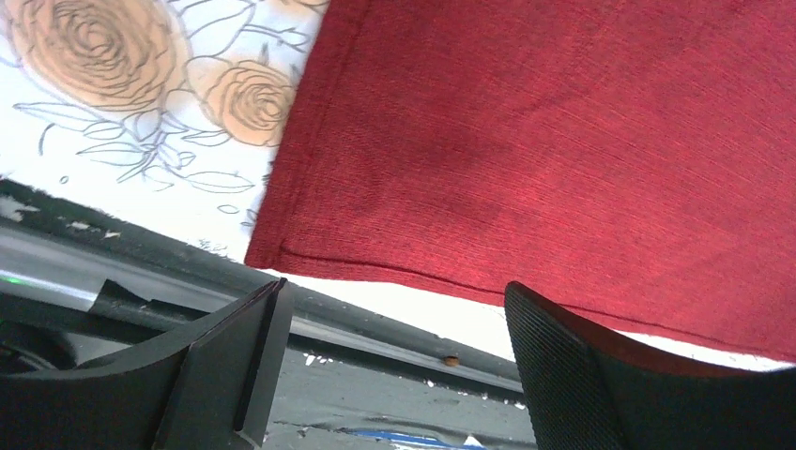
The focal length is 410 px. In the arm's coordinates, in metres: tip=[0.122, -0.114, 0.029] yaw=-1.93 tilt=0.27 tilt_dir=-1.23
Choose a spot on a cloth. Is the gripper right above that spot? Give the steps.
Cloth: at (537, 142)
Spot straight below the gripper: (384, 245)
Error right in the picture ≈ 0.058 m
Error up in the picture ≈ 0.040 m
Picture right, in the arm's axes = (cos(yaw), sin(yaw)) = (cos(-1.93), sin(-1.93)) = (-0.352, -0.936)
Picture up, in the arm's axes = (-sin(yaw), cos(yaw)) = (0.936, -0.352)
Move = error right × picture right + error up × picture up = 0.058 × (-0.352, -0.936) + 0.040 × (0.936, -0.352) = (0.017, -0.068) m
Target = tip + move = (0.122, -0.114) + (0.017, -0.068) = (0.139, -0.182) m
Length of the move = √(0.017² + (-0.068)²) = 0.070 m
Lined up (within 0.02 m)? 0.070 ≥ 0.02, so no
